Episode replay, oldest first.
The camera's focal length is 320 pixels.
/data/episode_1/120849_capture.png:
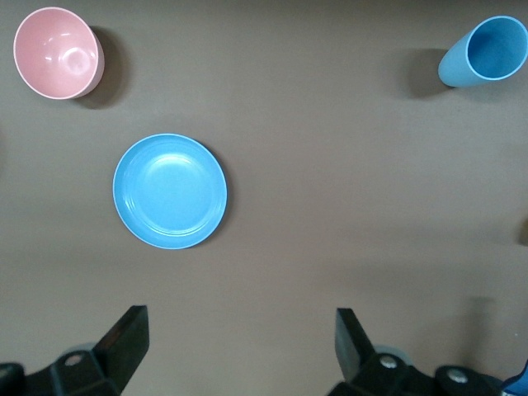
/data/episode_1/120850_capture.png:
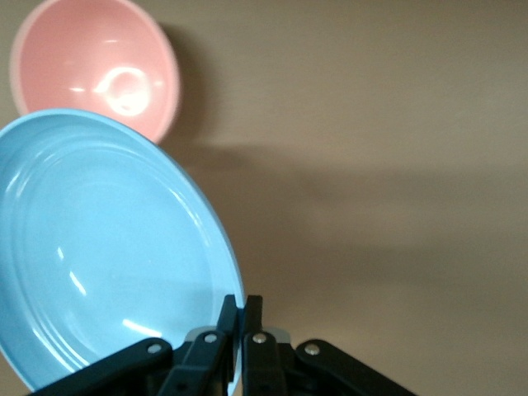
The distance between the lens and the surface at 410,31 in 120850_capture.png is 275 millimetres.
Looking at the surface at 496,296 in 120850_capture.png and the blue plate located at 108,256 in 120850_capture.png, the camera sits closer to the blue plate located at 108,256 in 120850_capture.png.
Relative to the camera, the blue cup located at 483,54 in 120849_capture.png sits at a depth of 474 millimetres.
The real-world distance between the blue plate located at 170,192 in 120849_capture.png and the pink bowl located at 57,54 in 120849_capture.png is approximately 294 millimetres.
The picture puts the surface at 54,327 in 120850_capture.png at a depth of 217 millimetres.
